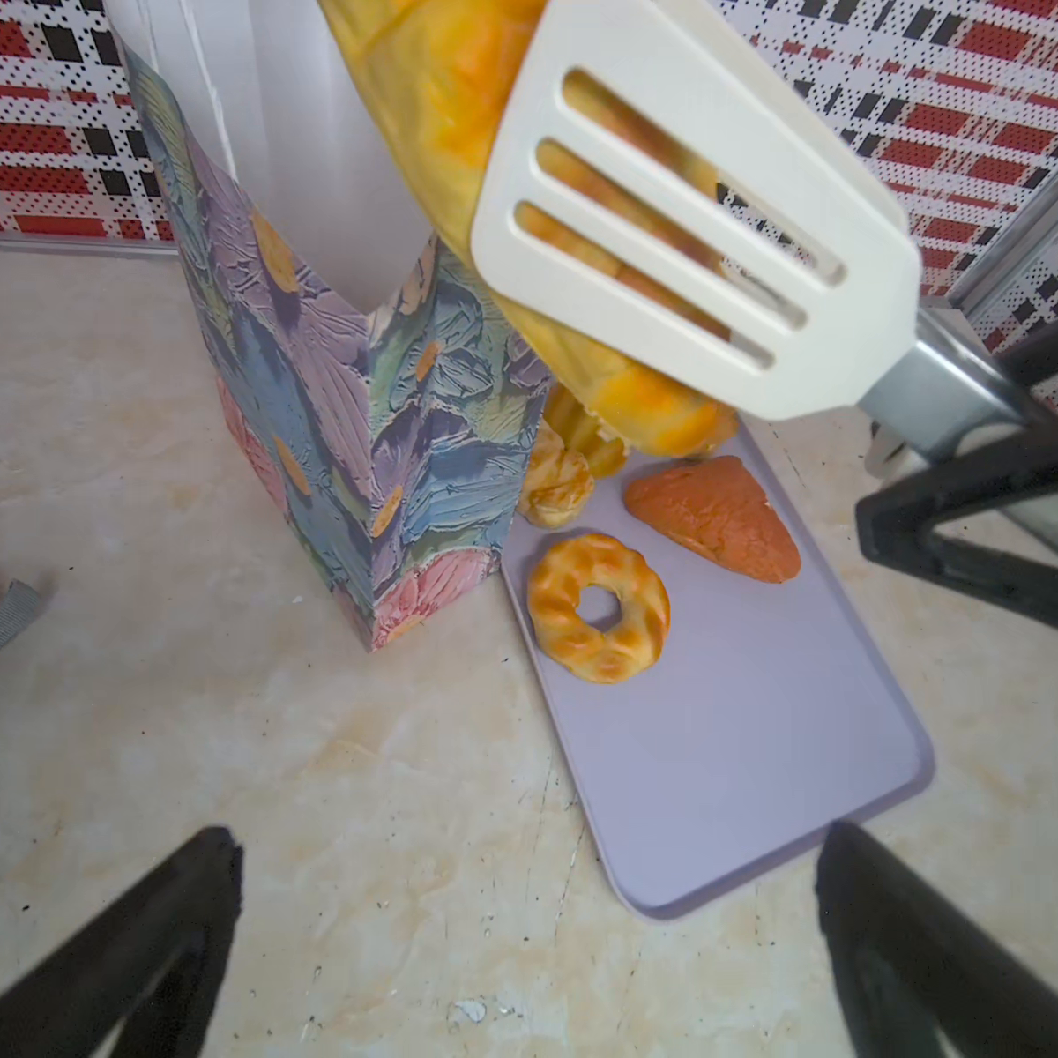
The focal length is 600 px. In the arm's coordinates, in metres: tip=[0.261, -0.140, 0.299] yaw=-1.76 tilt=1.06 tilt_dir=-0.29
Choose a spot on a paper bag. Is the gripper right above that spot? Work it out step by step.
Paper bag: pixel (346, 431)
Where the gripper would land: (433, 925)
Offset right in the image ≈ -0.055 m
Offset up in the image ≈ 0.145 m
Image right, in the arm's axes = (cos(yaw), sin(yaw)) = (cos(-1.76), sin(-1.76)) = (-0.188, -0.982)
Image up, in the arm's axes = (-sin(yaw), cos(yaw)) = (0.982, -0.188)
Move = offset right * image right + offset up * image up = -0.055 * (-0.188, -0.982) + 0.145 * (0.982, -0.188) = (0.153, 0.027) m
Target = tip + move = (0.261, -0.140) + (0.153, 0.027) = (0.414, -0.113) m
Distance to move = sqrt(0.153^2 + 0.027^2) = 0.155 m
Lined up (within 0.02 m)? 0.155 >= 0.02, so no
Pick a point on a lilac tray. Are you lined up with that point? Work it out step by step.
Lilac tray: pixel (750, 732)
Where the gripper would land: (433, 925)
Offset right in the image ≈ 0.214 m
Offset up in the image ≈ 0.107 m
Image right, in the arm's axes = (cos(yaw), sin(yaw)) = (cos(-1.76), sin(-1.76)) = (-0.188, -0.982)
Image up, in the arm's axes = (-sin(yaw), cos(yaw)) = (0.982, -0.188)
Move = offset right * image right + offset up * image up = 0.214 * (-0.188, -0.982) + 0.107 * (0.982, -0.188) = (0.065, -0.230) m
Target = tip + move = (0.261, -0.140) + (0.065, -0.230) = (0.326, -0.370) m
Distance to move = sqrt(0.065^2 + (-0.230)^2) = 0.239 m
Lined up (within 0.02 m)? 0.239 >= 0.02, so no
